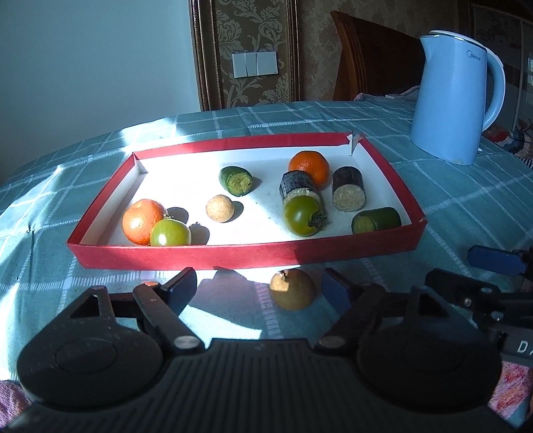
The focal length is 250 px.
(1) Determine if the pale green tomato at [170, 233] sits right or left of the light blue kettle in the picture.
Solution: left
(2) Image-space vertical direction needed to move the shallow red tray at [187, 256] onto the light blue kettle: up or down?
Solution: up
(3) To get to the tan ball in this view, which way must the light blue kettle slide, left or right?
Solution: left
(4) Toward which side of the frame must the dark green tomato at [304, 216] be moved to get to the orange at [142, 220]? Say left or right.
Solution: left
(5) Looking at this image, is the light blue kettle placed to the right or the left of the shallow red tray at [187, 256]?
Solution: right
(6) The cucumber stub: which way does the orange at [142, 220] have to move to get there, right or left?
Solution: right
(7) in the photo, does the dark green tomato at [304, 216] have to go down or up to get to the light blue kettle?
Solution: up
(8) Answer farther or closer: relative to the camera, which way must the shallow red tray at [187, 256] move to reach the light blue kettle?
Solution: farther
